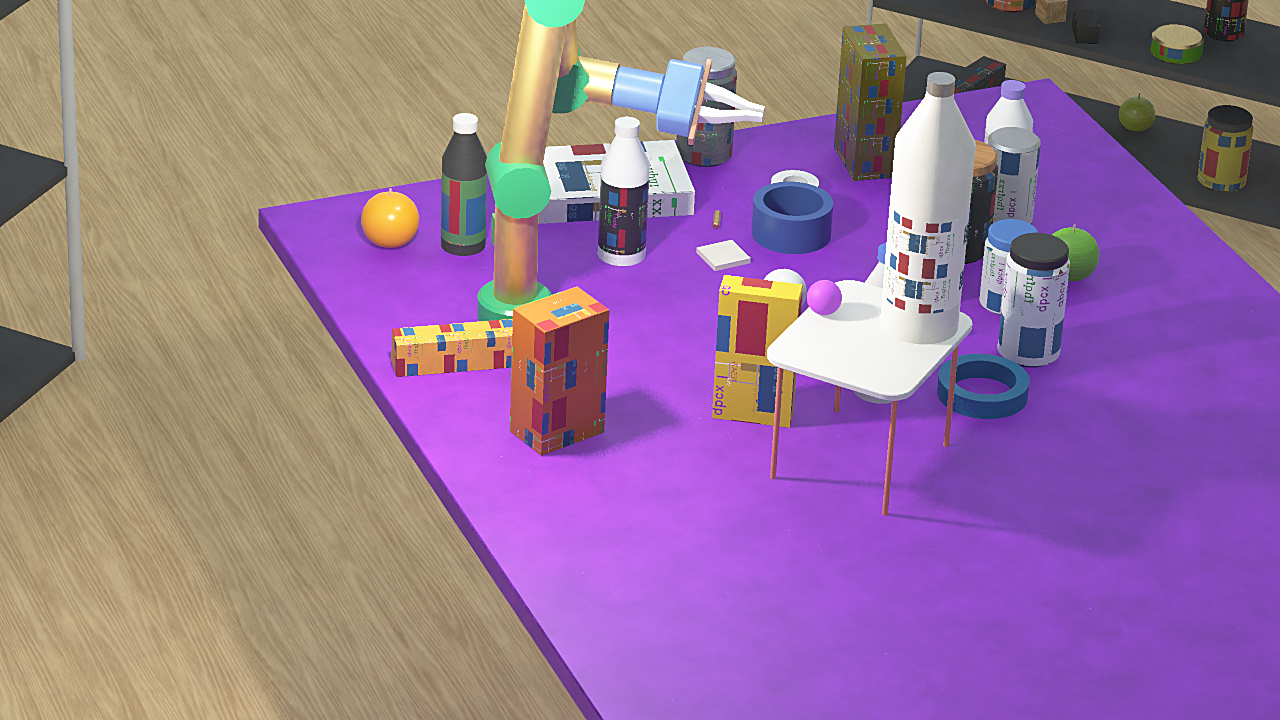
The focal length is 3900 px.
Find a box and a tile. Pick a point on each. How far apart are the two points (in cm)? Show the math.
Box: pixel (869, 100), depth ≈ 495.6 cm
Tile: pixel (723, 255), depth ≈ 482.3 cm
Offset in the image plane ≈ 27.5 cm
Depth offset = 495.6 - 482.3 = 13.3 cm
Distance = √(offset in the image plane² + depth offset²) = √(27.5² + 13.3²) = 30.5 cm
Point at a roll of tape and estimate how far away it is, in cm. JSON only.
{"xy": [981, 401], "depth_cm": 452.5}
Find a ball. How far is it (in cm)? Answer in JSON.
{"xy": [824, 297], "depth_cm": 437.0}
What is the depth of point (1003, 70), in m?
6.765
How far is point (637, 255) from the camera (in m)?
4.806
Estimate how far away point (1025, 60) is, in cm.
689.6
